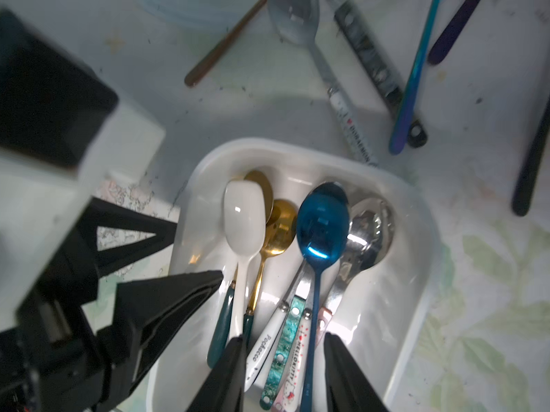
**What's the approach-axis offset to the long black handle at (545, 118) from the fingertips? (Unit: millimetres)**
114 millimetres

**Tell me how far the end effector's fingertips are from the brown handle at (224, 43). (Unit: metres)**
0.224 metres

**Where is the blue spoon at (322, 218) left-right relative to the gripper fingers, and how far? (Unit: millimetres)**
33 millimetres right

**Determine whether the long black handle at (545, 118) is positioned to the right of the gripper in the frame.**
yes

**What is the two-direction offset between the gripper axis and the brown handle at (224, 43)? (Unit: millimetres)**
48 millimetres left, 120 millimetres up

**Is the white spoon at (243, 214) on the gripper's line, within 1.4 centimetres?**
no

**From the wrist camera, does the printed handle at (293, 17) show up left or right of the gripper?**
right

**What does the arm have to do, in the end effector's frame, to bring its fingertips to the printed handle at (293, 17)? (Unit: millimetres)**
13 millimetres right, 136 millimetres up, 178 millimetres forward

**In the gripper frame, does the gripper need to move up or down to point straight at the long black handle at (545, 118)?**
up

